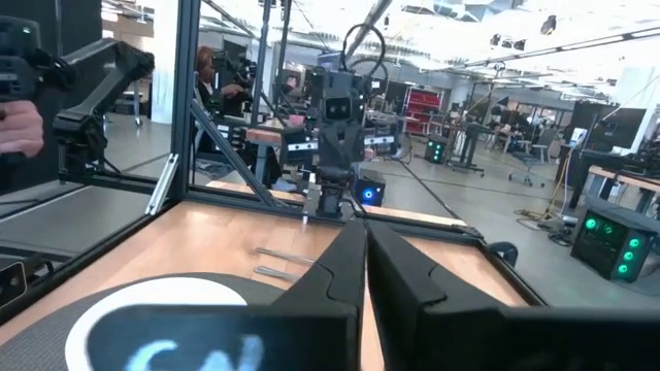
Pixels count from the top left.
1. Find any utensils and give the pixel. Not visible? Then just say 'n/a'.
[272, 272]
